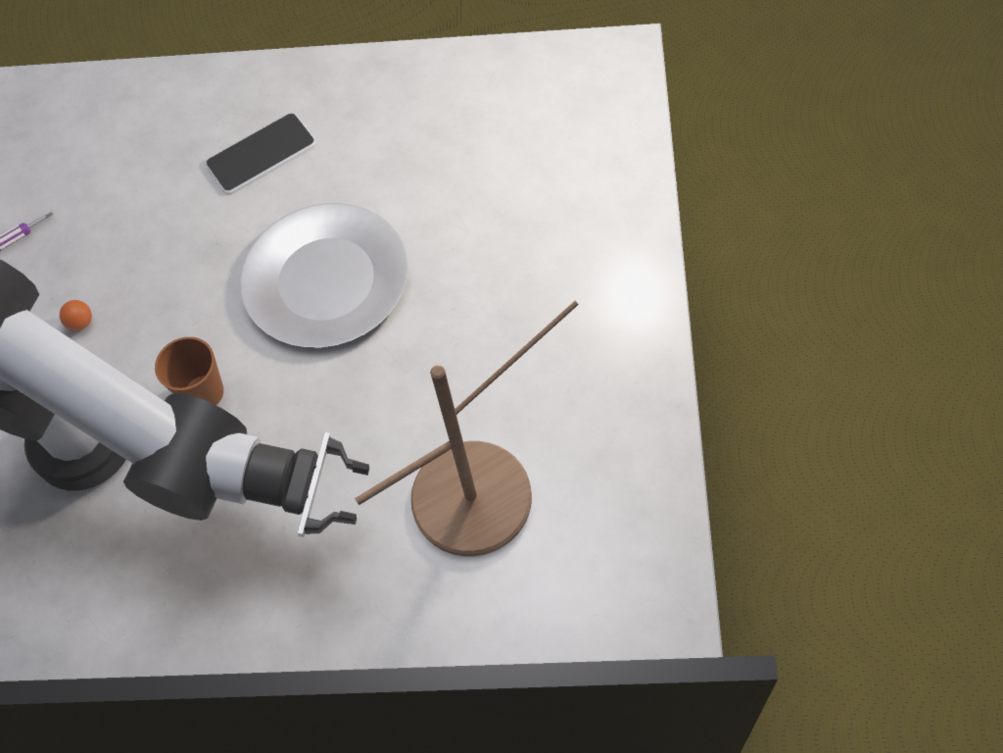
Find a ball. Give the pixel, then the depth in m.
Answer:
(75, 315), 1.546 m

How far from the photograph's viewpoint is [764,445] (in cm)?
239.6

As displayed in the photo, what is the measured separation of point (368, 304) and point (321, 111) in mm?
335

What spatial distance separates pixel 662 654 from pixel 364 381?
48.9 centimetres

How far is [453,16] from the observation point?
2977 mm

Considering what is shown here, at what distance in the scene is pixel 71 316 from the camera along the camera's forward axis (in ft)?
5.070

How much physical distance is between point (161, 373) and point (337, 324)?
0.737ft

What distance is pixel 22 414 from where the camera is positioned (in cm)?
129.2

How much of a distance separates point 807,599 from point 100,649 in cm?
134.2

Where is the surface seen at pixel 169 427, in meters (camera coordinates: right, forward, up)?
(-0.343, 1.261, -0.053)

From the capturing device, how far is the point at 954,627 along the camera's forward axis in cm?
220.5

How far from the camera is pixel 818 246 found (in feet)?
8.515

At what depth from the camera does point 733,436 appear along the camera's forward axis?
2.409 m

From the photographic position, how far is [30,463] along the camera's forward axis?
1.457m

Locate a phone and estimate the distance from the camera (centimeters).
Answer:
[261,153], 167.7 centimeters

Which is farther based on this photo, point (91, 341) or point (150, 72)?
point (150, 72)

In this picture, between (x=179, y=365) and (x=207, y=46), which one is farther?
(x=207, y=46)

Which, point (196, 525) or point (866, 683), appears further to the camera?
point (866, 683)

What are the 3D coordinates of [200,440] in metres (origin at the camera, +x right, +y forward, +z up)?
(-0.312, 1.265, -0.066)
